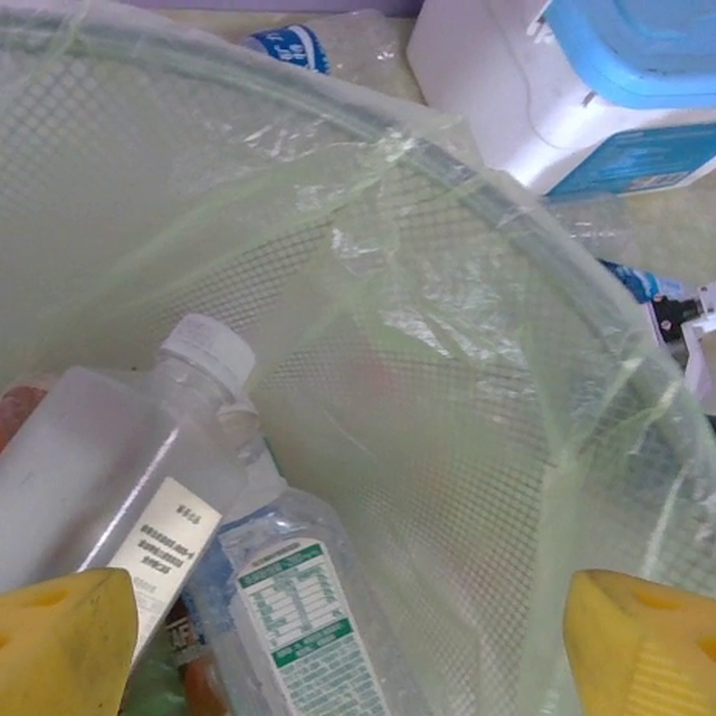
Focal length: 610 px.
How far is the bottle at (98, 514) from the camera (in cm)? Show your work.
Actual size ≈ 6.4 cm
Edges: (9, 445), (184, 581)
Size in pixels = √((184 - 9)² + (581 - 445)²) = 222 px
Depth = focal length × actual size / size in pixels = 610 × 6.4 / 222 = 17.6 cm
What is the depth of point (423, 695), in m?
0.211
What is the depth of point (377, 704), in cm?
18.8
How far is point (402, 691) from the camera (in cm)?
19.7
